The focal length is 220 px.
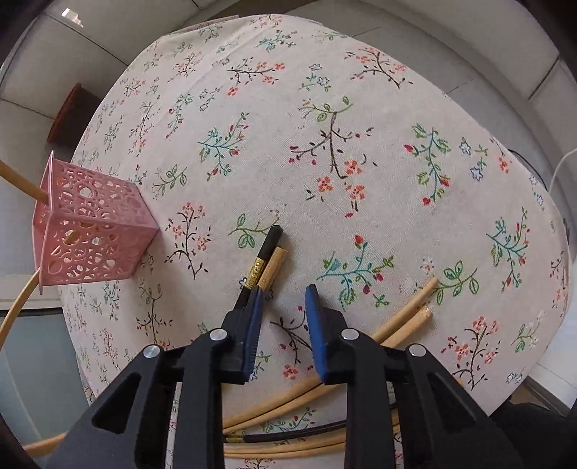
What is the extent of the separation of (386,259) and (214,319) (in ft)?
0.388

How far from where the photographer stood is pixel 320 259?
0.125 meters

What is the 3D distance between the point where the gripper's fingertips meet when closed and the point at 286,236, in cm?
3.8

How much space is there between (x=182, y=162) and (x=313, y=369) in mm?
183

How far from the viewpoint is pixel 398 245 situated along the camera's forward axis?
0.369 ft

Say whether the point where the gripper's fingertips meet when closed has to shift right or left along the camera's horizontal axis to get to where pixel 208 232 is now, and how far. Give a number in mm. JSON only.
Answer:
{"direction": "left", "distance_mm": 54}

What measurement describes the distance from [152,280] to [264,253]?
0.112m

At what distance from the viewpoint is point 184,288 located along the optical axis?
0.152 m

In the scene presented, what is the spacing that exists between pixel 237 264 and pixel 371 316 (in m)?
0.088

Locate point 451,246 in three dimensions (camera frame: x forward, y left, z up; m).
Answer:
(0.102, -0.096, -0.005)

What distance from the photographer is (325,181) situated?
12.8 cm

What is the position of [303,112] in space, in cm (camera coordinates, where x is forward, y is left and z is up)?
(13.5, -1.3, 8.6)

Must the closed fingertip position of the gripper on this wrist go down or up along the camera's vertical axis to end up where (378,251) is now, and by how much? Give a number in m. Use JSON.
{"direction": "up", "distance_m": 0.029}

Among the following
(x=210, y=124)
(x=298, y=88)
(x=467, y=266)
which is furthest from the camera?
(x=210, y=124)

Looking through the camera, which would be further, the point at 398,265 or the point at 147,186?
the point at 147,186

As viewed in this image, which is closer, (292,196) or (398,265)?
(398,265)

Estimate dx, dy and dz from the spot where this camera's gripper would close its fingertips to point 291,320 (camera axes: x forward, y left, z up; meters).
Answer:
(-0.002, -0.003, -0.013)

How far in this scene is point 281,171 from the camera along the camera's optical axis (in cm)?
13.7

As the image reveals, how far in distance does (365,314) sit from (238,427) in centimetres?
13.7

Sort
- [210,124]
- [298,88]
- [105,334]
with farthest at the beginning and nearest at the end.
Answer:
1. [105,334]
2. [210,124]
3. [298,88]

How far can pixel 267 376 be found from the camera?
128 mm

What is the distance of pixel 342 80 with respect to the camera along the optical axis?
0.423 ft

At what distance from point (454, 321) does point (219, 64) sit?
0.292 m

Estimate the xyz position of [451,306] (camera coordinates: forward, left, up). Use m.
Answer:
(0.099, -0.098, -0.040)

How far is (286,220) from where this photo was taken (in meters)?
0.133

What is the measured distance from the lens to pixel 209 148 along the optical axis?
0.156m

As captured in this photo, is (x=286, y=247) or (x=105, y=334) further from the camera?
(x=105, y=334)
